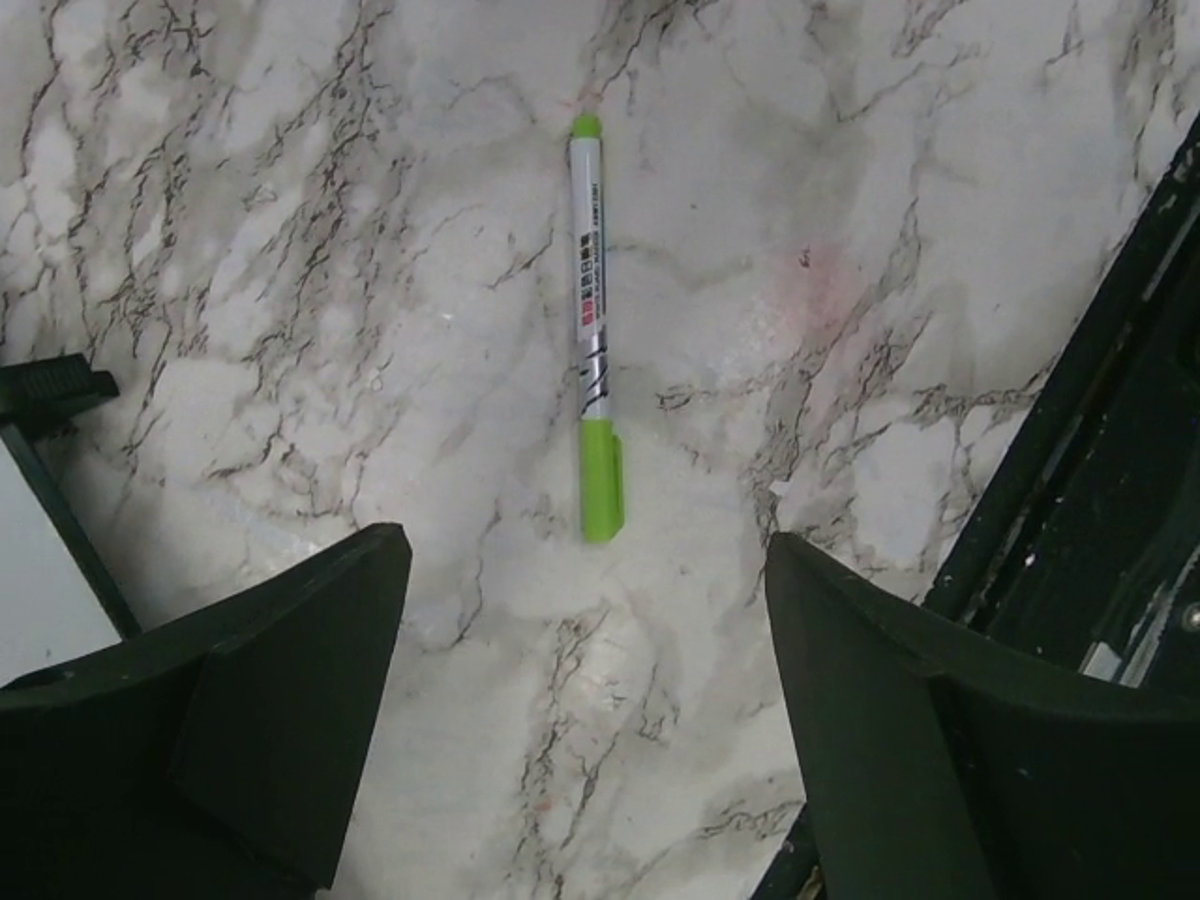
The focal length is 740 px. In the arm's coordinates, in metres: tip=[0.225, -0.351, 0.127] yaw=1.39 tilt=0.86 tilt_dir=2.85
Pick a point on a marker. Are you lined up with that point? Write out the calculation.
Marker: pixel (602, 495)
Going straight down, the gripper lands at: (545, 504)
Error right in the picture ~ 0.020 m
Error up in the picture ~ 0.004 m
Picture right, in the arm's axes = (cos(yaw), sin(yaw)) = (cos(1.39), sin(1.39)) = (0.180, 0.984)
Picture up, in the arm's axes = (-sin(yaw), cos(yaw)) = (-0.984, 0.180)
Move = error right * picture right + error up * picture up = 0.020 * (0.180, 0.984) + 0.004 * (-0.984, 0.180) = (0.000, 0.020) m
New position = tip + move = (0.225, -0.351) + (0.000, 0.020) = (0.225, -0.331) m
Length of the move = sqrt(0.000**2 + 0.020**2) = 0.02000 m
Lined up (within 0.02 m)? 0.02000 >= 0.02, so no
